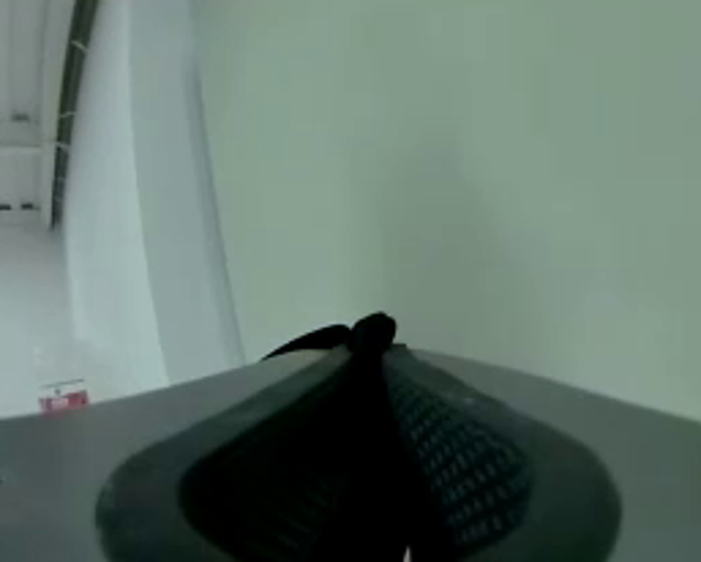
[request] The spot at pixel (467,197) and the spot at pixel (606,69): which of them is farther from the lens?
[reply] The spot at pixel (467,197).
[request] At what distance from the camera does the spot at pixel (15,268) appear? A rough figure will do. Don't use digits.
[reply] One hundred thirty-two inches.
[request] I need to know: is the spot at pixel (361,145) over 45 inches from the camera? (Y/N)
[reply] N.
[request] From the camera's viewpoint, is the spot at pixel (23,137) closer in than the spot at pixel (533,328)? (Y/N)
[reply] N.
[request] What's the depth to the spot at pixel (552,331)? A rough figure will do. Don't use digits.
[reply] Fourteen inches.
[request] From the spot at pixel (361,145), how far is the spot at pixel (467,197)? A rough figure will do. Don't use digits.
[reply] Six inches.
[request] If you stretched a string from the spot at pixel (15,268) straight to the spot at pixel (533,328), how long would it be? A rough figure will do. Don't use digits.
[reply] One hundred seventy-three inches.
